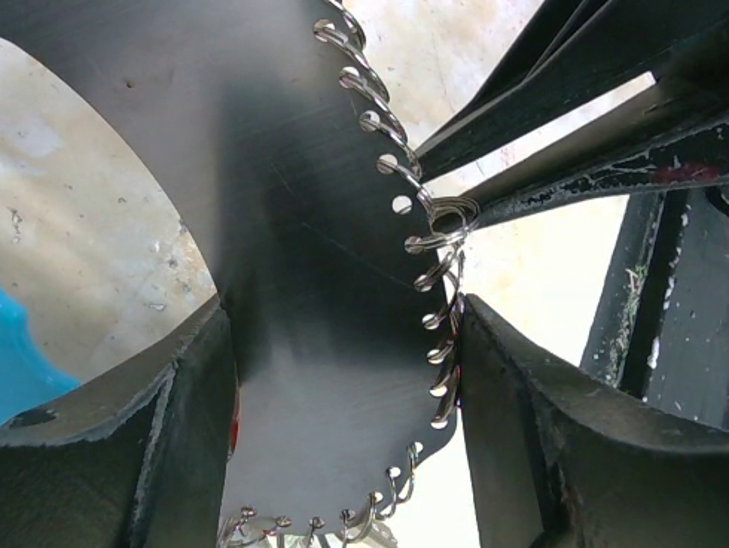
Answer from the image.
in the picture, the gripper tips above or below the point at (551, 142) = below
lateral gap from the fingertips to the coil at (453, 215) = right by 0.9 in
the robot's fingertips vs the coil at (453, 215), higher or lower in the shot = lower
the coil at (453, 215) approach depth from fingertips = 0.3 in
